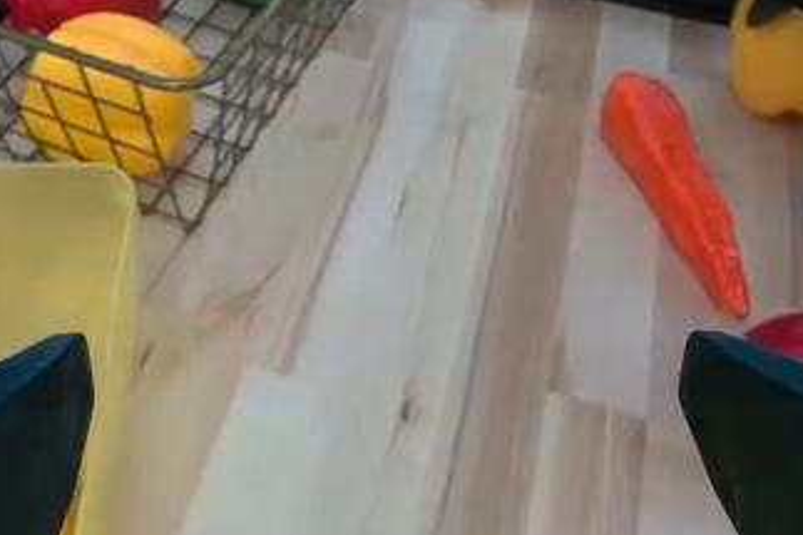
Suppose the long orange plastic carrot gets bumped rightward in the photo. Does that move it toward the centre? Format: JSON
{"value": "no"}

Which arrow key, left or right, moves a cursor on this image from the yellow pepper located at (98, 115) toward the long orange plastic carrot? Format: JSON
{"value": "right"}

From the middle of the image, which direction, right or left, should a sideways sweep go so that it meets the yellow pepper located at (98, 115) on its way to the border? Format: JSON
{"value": "left"}

